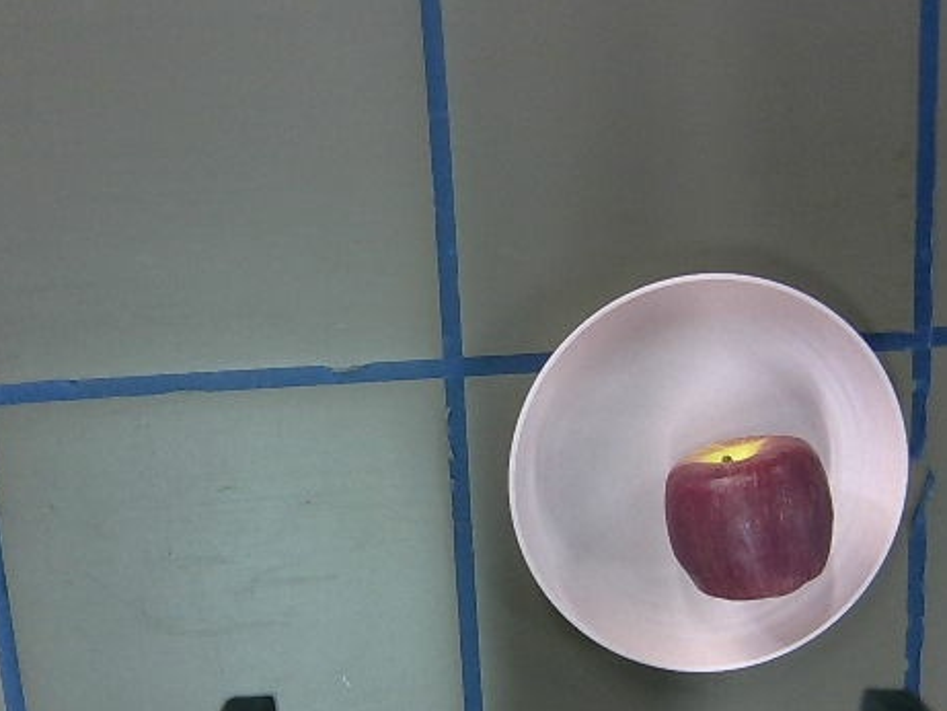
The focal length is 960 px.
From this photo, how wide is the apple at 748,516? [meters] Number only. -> 0.073
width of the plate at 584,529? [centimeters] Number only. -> 19.4
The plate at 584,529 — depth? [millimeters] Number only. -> 490
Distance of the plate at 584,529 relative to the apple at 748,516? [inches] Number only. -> 3.8
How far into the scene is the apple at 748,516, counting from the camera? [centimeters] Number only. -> 41.9
